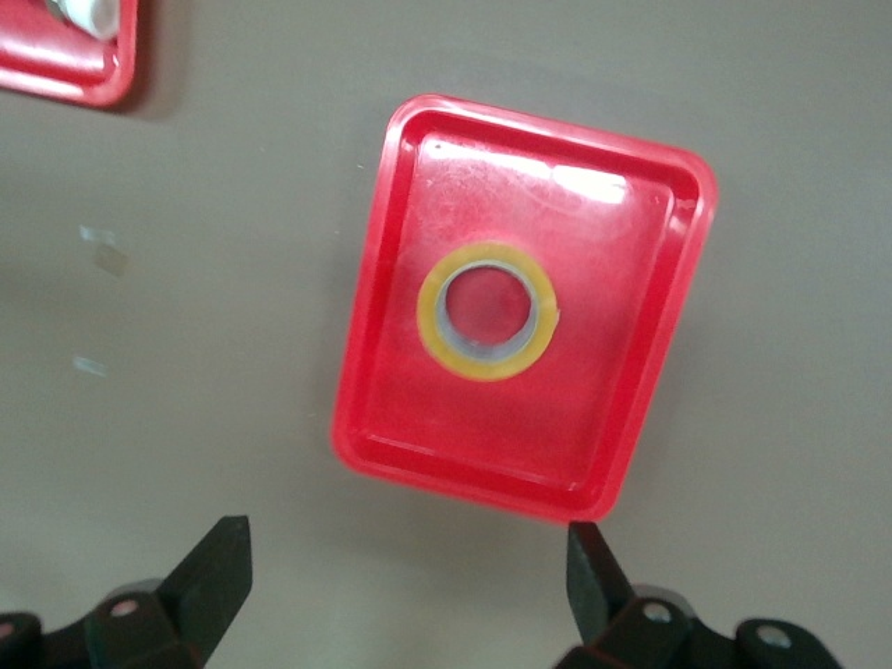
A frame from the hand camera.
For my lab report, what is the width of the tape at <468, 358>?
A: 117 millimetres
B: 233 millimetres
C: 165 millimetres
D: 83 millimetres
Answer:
A: 117 millimetres
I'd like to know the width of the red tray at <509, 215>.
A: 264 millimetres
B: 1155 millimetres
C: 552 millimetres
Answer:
A: 264 millimetres
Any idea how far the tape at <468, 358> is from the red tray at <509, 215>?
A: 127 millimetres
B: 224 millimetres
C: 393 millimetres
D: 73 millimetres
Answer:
A: 127 millimetres
